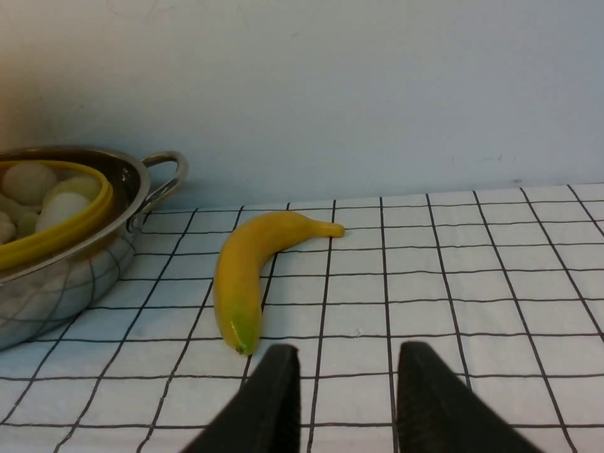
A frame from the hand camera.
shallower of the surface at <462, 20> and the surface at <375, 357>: the surface at <375, 357>
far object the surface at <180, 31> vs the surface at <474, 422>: the surface at <180, 31>
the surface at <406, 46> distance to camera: 0.484 m
